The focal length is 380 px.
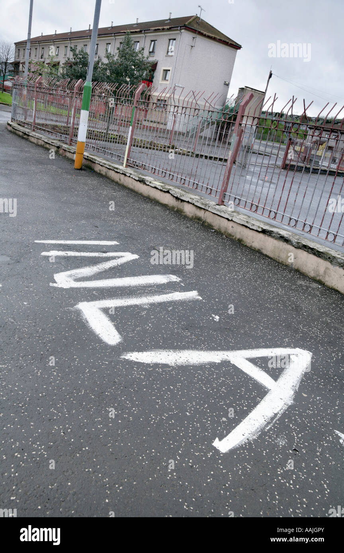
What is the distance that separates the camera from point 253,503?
89.8 inches

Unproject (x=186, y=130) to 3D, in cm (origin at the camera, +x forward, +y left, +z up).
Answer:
(861, -32, 330)

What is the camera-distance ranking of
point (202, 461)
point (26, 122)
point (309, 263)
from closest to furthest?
1. point (202, 461)
2. point (309, 263)
3. point (26, 122)

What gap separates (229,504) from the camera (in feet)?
7.35

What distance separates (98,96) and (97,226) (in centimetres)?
661

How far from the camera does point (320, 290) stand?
18.5 ft

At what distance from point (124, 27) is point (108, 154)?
45563 millimetres

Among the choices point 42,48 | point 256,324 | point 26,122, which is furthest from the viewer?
point 42,48

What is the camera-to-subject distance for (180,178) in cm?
934

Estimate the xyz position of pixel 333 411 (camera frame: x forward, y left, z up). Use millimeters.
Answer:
(3215, -1361, -1133)

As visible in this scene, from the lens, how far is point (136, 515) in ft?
6.86

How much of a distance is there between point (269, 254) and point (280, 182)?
11.0 meters

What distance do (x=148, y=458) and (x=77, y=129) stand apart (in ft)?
46.2

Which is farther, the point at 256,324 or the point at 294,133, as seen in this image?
the point at 294,133

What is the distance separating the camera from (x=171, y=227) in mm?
7539

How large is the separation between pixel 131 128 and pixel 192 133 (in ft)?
7.33

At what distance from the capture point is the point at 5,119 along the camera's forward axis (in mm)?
22766

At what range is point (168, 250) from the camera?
621 cm

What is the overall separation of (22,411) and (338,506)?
213cm

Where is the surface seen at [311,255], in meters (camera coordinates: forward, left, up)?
(5.97, -2.19, 0.33)

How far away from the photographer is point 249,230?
22.8ft

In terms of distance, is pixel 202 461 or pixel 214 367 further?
pixel 214 367

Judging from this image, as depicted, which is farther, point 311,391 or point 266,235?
point 266,235
